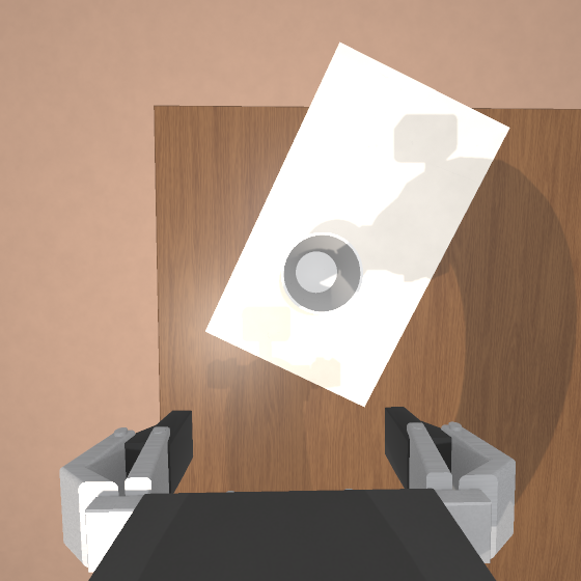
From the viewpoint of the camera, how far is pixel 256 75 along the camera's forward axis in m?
1.075

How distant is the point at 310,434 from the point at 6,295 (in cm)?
131.9

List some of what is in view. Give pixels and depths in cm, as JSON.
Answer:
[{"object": "cup", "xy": [322, 273], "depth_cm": 41.4}]

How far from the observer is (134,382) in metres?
1.168

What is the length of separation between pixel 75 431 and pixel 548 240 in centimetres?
154.1

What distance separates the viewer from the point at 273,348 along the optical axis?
1.400 feet

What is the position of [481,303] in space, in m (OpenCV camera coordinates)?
(0.262, 0.018, 0.419)

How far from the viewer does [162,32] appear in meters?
1.068

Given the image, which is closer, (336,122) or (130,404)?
(336,122)

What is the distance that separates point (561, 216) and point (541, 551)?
0.481 m

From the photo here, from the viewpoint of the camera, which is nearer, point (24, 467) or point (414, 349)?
point (414, 349)

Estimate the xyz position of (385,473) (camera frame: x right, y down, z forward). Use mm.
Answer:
(136, 263, 439)

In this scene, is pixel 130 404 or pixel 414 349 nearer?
pixel 414 349

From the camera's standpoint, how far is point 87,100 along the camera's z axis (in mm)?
1089

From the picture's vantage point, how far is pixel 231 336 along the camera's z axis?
42.6 cm

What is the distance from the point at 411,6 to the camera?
1051 mm

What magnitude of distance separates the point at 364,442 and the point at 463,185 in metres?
0.379

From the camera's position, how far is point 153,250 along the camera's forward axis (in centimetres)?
112.8
